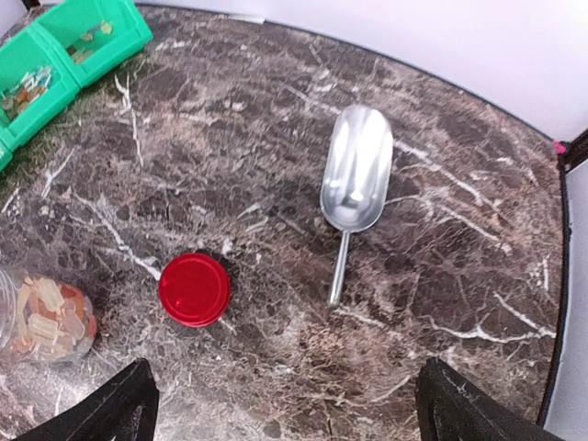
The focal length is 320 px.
Operator: Camera's-eye view: which sideways move, left or right, would carry the gripper clear of the red lid?
Robot: right
Operator: If you read the photo like a line of English text, does the red lid come after or before the middle?
Robot: before
